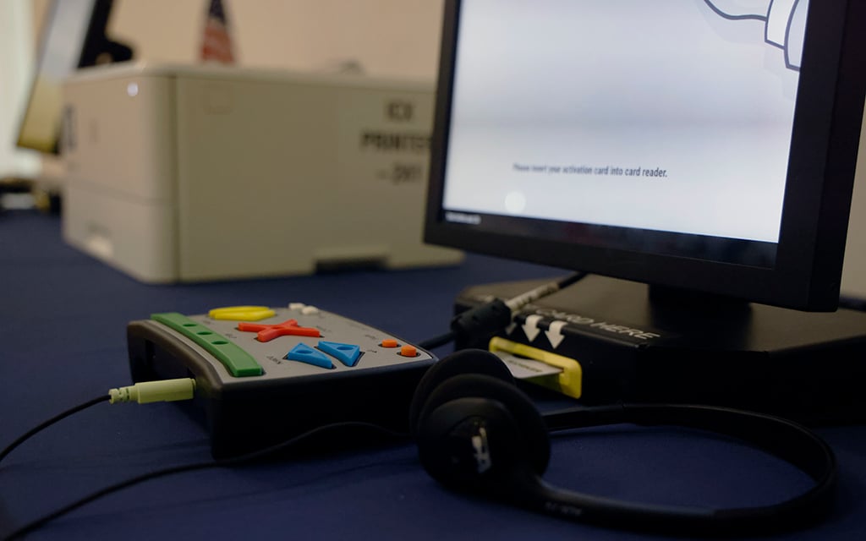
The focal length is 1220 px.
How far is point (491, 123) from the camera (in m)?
0.75
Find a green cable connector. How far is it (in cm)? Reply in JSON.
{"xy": [154, 391], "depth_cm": 54.6}
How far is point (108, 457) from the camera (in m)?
0.53
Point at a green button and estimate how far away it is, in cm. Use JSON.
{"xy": [212, 344], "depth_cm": 55.6}
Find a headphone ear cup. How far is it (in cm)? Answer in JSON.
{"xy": [480, 433], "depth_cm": 47.5}
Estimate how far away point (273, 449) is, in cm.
51.7
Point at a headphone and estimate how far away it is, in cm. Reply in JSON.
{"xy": [517, 450], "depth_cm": 47.8}
